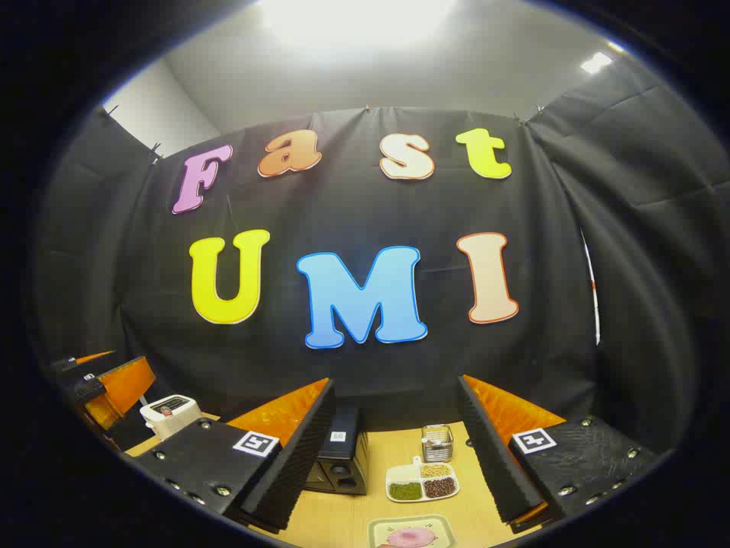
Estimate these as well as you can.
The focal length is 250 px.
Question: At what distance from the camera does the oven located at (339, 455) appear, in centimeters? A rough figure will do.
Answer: about 31cm

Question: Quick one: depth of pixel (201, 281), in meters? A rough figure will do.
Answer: about 0.66m

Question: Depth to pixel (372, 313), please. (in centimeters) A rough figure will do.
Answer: about 64cm

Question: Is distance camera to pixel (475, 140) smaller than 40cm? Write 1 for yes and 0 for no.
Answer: 0

